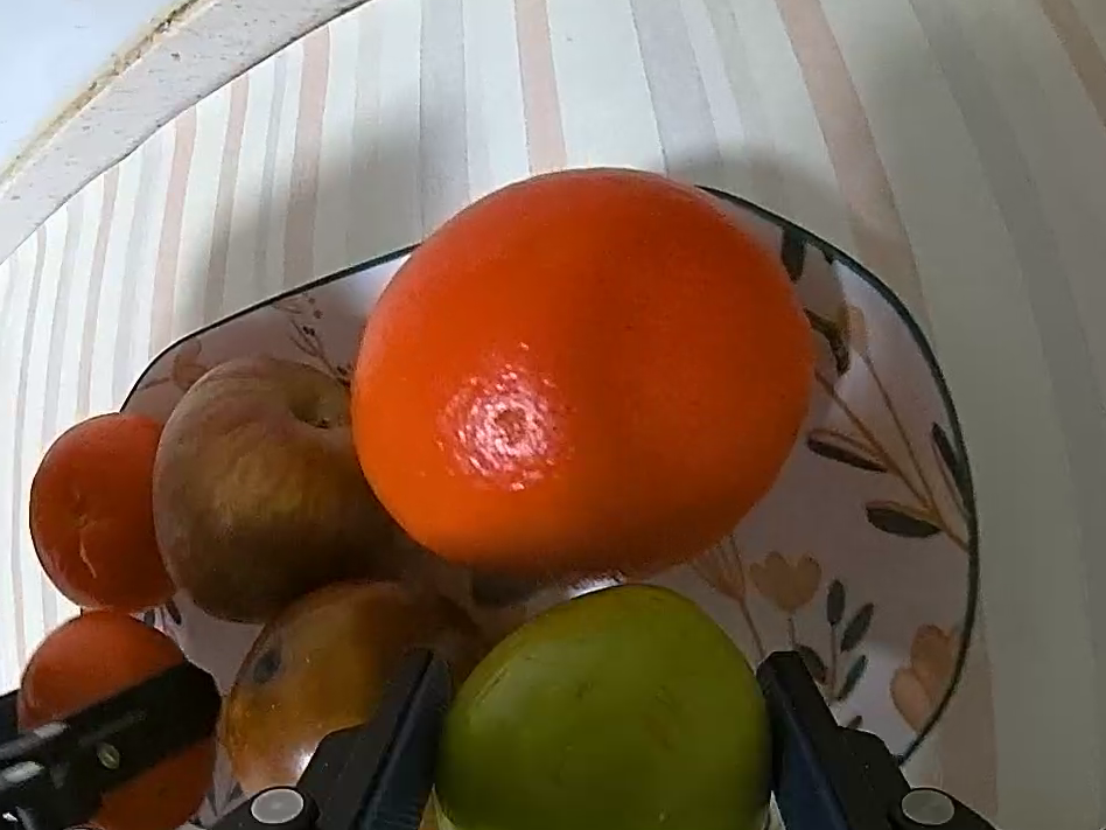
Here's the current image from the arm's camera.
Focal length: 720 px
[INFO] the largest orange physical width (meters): 0.076
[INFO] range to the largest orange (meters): 0.102
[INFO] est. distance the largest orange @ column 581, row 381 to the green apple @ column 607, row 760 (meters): 0.052
